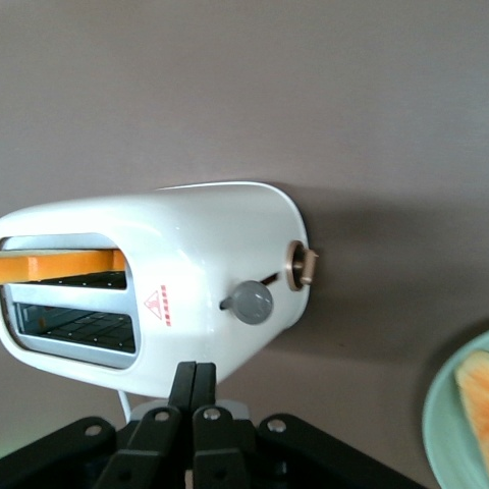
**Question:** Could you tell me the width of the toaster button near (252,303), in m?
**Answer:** 0.023 m.

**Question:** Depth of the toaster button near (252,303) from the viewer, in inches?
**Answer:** 8.2 in.

